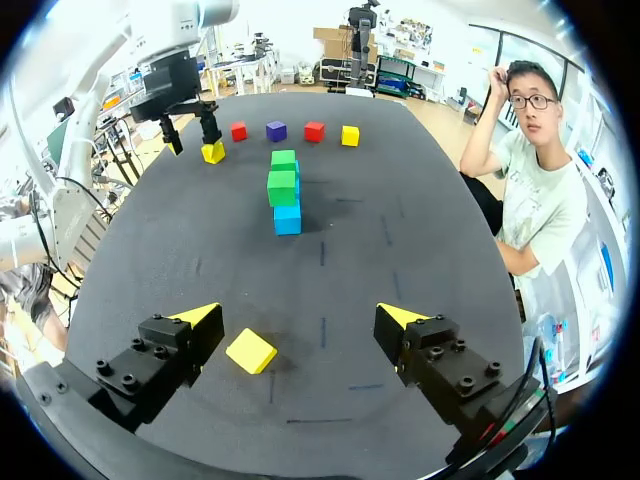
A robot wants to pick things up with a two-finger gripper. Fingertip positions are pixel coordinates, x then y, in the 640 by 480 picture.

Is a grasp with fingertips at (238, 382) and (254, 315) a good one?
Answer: Yes

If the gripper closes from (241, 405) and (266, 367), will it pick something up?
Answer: No

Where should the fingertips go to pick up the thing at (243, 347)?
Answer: [[234, 335], [279, 370]]

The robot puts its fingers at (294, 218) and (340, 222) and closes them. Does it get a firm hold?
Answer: No

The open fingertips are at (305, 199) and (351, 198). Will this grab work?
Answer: No

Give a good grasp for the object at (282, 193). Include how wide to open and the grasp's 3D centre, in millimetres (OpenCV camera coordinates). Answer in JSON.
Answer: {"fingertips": [[262, 204], [309, 202]], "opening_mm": 55, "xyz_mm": [-26, -35, 246]}

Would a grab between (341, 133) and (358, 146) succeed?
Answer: Yes

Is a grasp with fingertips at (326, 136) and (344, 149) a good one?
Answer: No

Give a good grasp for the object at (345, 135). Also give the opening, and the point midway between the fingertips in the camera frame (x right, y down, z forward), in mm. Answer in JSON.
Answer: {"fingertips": [[335, 137], [364, 141]], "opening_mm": 58, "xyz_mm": [82, -184, 379]}

